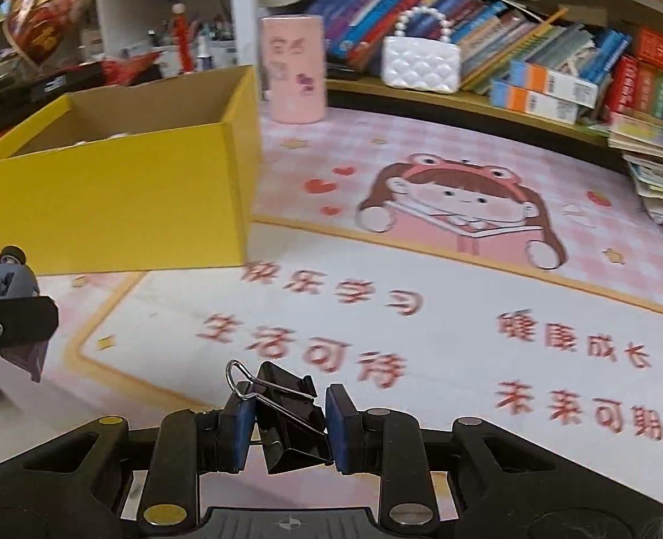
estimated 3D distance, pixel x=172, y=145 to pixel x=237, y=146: 0.047 metres.
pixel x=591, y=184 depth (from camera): 0.490 metres.
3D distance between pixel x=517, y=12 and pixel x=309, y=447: 0.721 metres.
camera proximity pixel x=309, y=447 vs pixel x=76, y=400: Pixel x=309, y=447.
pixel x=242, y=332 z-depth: 0.268 metres.
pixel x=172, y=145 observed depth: 0.251 metres.
